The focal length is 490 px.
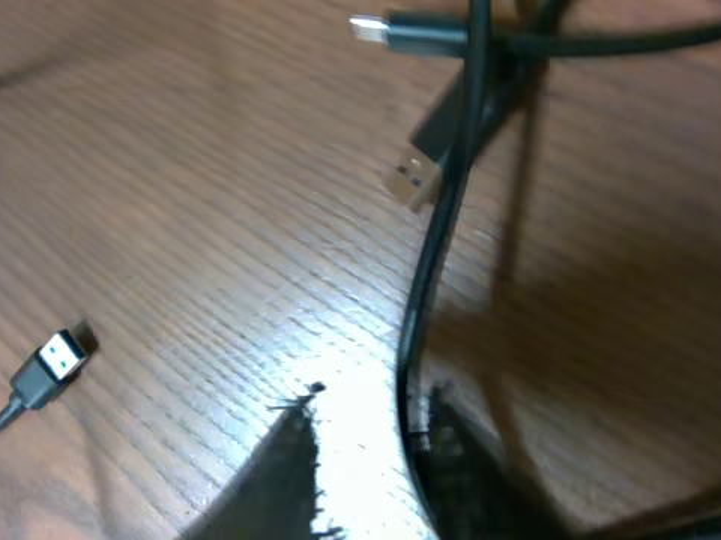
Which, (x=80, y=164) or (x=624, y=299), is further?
(x=80, y=164)

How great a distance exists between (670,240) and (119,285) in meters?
0.15

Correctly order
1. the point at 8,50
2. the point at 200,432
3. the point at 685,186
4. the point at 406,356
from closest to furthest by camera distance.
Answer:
1. the point at 685,186
2. the point at 406,356
3. the point at 200,432
4. the point at 8,50

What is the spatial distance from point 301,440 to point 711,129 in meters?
0.12

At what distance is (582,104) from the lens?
0.11m

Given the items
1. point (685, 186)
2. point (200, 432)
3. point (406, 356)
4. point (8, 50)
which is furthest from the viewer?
point (8, 50)

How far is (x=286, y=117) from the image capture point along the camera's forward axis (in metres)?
0.13

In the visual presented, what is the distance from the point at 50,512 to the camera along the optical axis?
0.17m

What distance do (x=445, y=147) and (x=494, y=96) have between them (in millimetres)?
16

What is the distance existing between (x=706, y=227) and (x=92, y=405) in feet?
0.59

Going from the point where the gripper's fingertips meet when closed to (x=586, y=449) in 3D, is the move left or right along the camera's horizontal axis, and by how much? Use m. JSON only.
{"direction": "right", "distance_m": 0.053}

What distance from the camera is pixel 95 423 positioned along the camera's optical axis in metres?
0.16

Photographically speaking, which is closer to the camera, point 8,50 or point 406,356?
point 406,356

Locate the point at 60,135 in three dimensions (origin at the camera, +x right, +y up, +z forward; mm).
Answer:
(-100, 45, 160)

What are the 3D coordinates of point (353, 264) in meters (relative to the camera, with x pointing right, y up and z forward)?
(-0.002, 0.001, 0.128)

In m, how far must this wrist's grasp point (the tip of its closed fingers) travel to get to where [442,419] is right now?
0.04

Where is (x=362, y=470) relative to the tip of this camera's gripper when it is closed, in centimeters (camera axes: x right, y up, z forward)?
(0.2, -1.9, 3.4)

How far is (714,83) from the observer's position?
3.94 inches

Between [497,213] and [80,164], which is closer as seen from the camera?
[497,213]

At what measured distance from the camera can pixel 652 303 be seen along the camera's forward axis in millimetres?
105

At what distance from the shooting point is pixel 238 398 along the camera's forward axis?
14.1cm

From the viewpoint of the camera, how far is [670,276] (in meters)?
0.10

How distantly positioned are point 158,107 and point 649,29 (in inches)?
5.12

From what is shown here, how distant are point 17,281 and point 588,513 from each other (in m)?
0.19

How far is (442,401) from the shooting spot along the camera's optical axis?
12.1cm

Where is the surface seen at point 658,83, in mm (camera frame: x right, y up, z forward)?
(63, 40, 103)

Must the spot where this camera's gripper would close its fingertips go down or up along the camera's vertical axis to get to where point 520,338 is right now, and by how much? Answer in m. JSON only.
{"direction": "up", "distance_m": 0.018}
